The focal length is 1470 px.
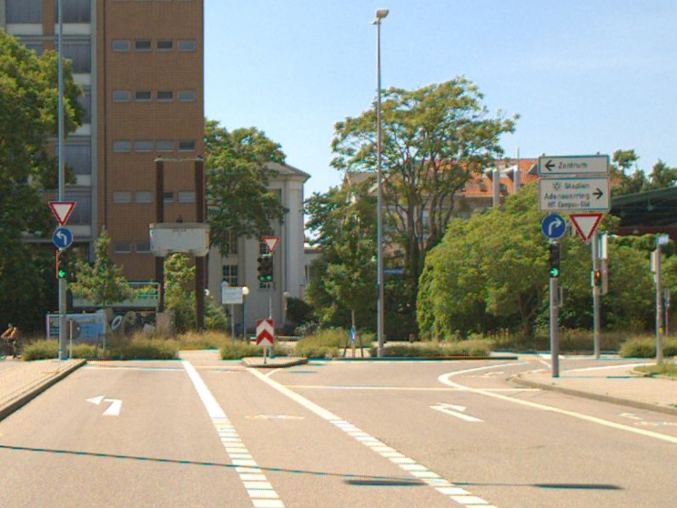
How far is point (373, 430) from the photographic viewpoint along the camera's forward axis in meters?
20.7

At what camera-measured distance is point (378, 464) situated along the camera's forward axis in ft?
52.6

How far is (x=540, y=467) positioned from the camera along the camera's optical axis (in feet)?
52.8

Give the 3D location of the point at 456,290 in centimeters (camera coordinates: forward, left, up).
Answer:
(7684, -594, -181)

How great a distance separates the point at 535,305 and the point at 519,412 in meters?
53.0

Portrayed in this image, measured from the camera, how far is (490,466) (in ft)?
52.7

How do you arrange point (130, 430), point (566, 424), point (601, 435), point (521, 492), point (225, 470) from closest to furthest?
point (521, 492)
point (225, 470)
point (130, 430)
point (601, 435)
point (566, 424)

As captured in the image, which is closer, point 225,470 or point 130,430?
point 225,470

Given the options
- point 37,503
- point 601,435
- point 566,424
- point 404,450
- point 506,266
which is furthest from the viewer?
point 506,266

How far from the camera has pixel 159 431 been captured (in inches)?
766

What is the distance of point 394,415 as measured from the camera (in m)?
23.5

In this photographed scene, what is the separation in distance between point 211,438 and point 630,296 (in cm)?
6054

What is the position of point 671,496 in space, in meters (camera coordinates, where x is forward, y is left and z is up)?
(13.96, -3.02, -2.13)

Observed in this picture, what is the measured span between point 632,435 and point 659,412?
5.75 metres

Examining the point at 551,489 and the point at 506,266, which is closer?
the point at 551,489

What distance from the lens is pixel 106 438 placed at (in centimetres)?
1815

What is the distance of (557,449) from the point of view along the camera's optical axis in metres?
18.3

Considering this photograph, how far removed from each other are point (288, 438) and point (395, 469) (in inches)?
144

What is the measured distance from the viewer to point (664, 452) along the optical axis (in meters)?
18.5

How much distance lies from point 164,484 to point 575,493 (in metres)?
3.76

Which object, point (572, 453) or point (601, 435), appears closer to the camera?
point (572, 453)

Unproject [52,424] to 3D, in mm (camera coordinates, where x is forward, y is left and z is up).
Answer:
(19970, 3934, -2254)

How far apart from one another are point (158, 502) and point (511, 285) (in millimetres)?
62413
